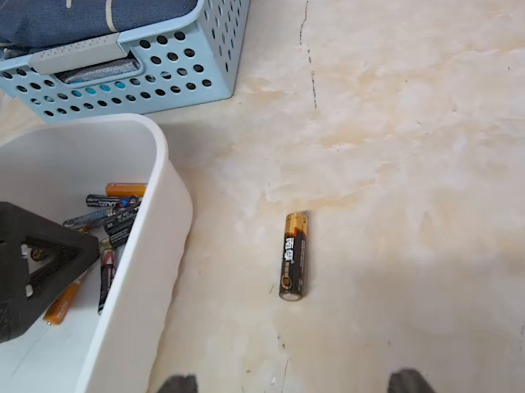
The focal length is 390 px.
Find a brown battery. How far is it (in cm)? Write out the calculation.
Location: (293, 266)
Endpoints: (291, 300), (296, 212)
Size in the image = sqrt((296 - 291)^2 + (300 - 212)^2) = 88 px
Actual size: about 5.2 cm
Depth = focal length * actual size / size in the image = 390 * 5.2 / 88 = 23.0 cm
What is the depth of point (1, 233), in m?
0.199
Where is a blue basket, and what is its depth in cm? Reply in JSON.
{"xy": [184, 54], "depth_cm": 31.1}
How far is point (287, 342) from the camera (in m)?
0.222
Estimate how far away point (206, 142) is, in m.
0.330
